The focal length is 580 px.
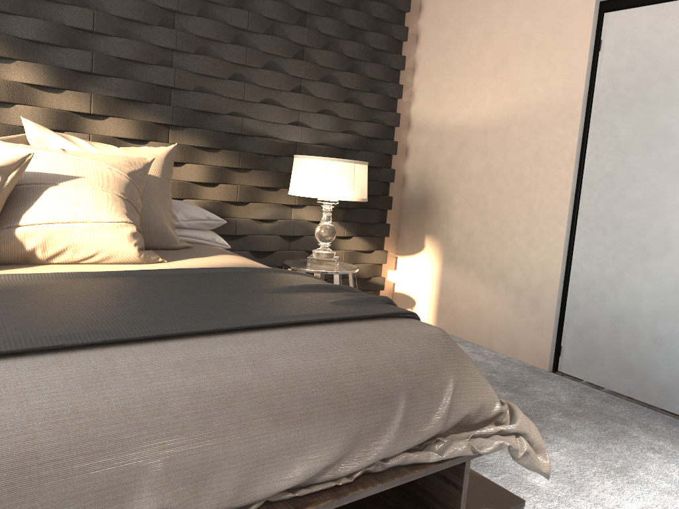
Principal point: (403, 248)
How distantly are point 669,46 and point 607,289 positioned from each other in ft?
4.20

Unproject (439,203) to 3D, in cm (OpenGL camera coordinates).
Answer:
(26, 32, -410)

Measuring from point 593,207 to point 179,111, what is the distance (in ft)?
7.65

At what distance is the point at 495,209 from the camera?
371 cm

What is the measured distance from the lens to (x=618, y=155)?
3125mm

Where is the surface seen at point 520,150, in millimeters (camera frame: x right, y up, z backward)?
(712, 598, -3561)

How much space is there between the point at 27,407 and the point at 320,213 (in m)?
2.86

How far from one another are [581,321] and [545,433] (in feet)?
3.14

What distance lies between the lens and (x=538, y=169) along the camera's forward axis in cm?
346

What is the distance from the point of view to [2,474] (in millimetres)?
968

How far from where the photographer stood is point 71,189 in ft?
6.61

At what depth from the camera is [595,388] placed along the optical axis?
3.17m

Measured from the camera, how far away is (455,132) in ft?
13.1

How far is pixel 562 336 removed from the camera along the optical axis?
3.39m

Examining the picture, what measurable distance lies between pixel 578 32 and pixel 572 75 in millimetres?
238

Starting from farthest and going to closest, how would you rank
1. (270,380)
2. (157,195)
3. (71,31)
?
(71,31)
(157,195)
(270,380)

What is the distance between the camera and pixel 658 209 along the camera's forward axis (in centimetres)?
296

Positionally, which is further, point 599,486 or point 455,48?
point 455,48

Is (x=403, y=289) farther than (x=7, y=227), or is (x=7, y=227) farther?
(x=403, y=289)

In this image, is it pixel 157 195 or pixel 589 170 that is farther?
pixel 589 170

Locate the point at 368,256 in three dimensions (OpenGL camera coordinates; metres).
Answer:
(-0.26, -0.06, -4.22)

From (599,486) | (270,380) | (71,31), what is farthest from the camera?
(71,31)

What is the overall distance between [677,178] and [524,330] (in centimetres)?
123
